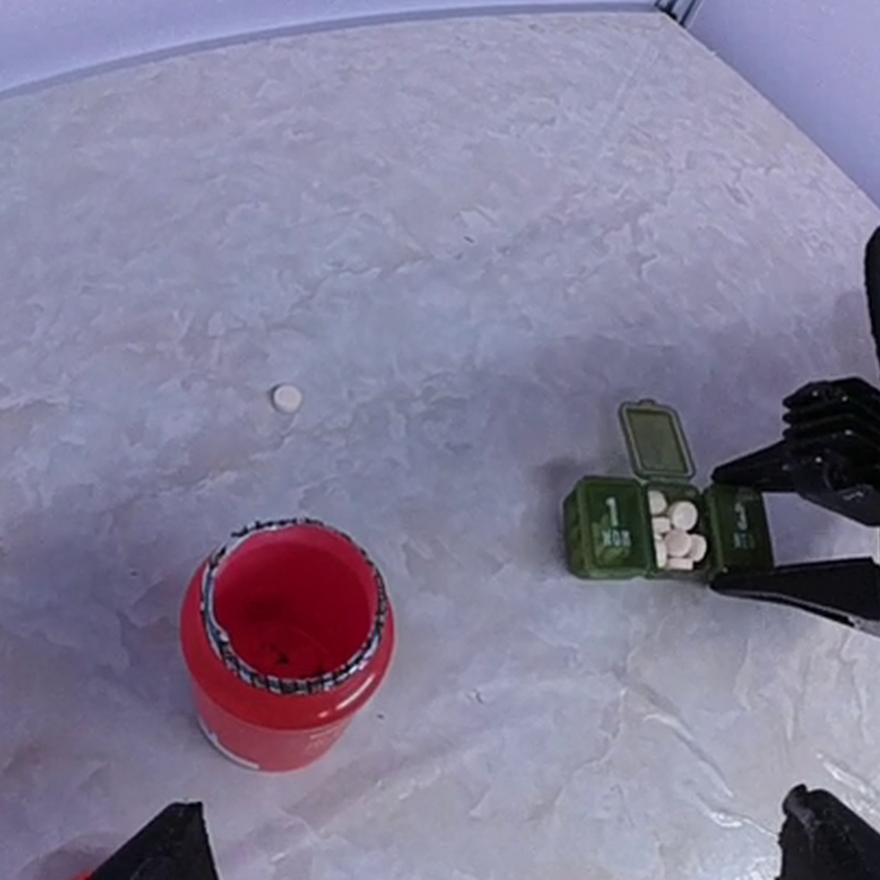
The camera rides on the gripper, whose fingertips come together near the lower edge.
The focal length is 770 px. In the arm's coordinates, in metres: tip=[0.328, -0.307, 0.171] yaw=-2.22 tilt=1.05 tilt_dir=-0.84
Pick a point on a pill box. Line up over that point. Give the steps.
Pill box: pixel (609, 539)
Where the gripper would land: (342, 874)
Error right in the picture: about 0.093 m
Error up in the picture: about 0.126 m
Picture right, in the arm's axes = (cos(yaw), sin(yaw)) = (cos(-2.22), sin(-2.22)) = (-0.605, -0.797)
Picture up, in the arm's axes = (-sin(yaw), cos(yaw)) = (0.797, -0.605)
Move = error right * picture right + error up * picture up = 0.093 * (-0.605, -0.797) + 0.126 * (0.797, -0.605) = (0.044, -0.150) m
Goal = tip + move = (0.328, -0.307) + (0.044, -0.150) = (0.372, -0.457) m
Length of the move = sqrt(0.044^2 + (-0.150)^2) = 0.156 m
Lined up before moving (within 0.02 m)? 0.156 >= 0.02, so no
